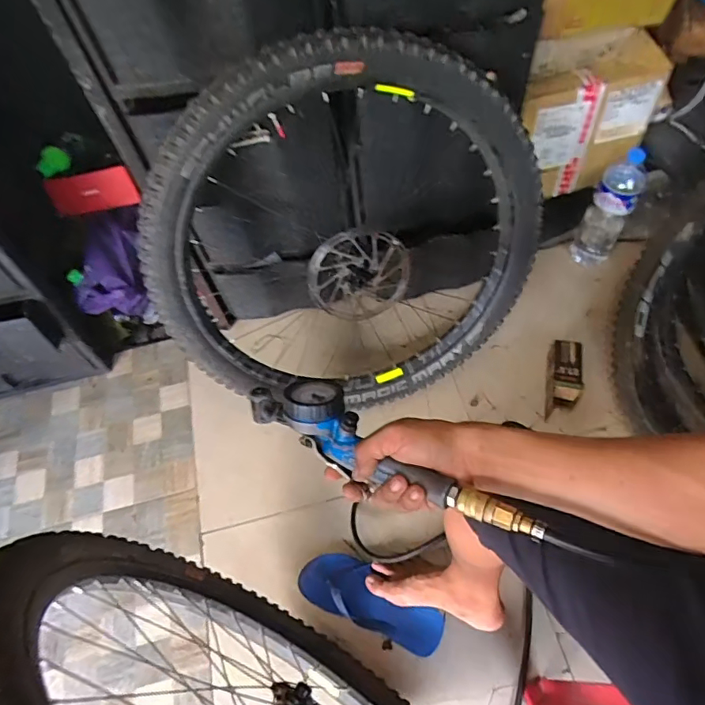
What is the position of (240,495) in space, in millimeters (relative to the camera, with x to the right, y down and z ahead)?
(-238, 305, 1051)

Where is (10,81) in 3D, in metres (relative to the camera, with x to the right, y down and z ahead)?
(-0.713, -0.567, 1.032)

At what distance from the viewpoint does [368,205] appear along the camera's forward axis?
1029 mm

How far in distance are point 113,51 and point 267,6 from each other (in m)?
0.220

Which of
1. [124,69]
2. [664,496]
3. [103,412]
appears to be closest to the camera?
[664,496]

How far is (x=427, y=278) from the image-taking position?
115.0cm

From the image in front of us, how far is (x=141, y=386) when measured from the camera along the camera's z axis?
46.38 inches

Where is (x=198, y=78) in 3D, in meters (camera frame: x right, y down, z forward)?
(-0.223, -0.398, 0.719)

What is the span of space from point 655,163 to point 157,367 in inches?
49.28

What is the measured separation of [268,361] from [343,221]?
376 mm

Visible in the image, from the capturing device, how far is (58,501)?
40.79 inches

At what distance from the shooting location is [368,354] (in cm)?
115.2

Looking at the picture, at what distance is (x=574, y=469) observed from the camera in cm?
41.2

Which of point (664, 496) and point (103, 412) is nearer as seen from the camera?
point (664, 496)

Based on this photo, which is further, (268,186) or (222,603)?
(268,186)

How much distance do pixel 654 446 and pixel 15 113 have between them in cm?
131.7

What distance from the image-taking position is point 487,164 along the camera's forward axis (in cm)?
82.4

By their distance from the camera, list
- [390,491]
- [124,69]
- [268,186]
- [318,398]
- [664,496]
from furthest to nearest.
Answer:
1. [268,186]
2. [124,69]
3. [318,398]
4. [390,491]
5. [664,496]

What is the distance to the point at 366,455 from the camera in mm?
453

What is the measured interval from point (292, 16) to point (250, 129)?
16.4 cm

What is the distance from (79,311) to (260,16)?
726mm

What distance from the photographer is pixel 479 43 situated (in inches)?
31.35
